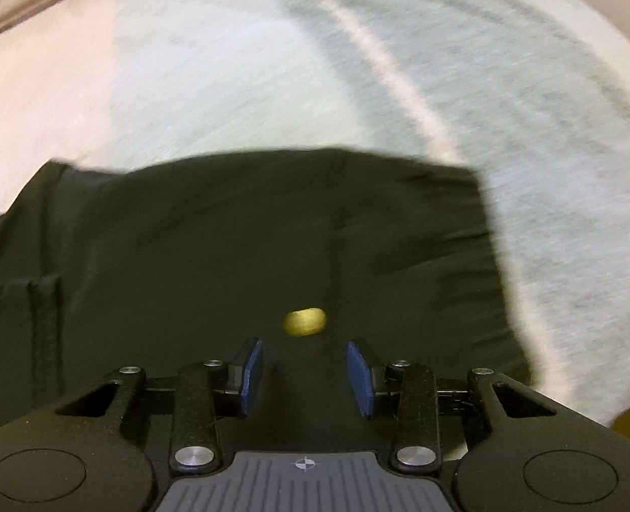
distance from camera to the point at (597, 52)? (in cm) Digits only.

34.5

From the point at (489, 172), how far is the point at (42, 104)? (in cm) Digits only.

47.4

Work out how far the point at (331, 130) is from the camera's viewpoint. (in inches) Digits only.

11.5

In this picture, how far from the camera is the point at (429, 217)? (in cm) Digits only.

22.0

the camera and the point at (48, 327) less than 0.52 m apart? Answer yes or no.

yes

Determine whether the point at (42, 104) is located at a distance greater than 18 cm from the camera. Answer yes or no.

yes

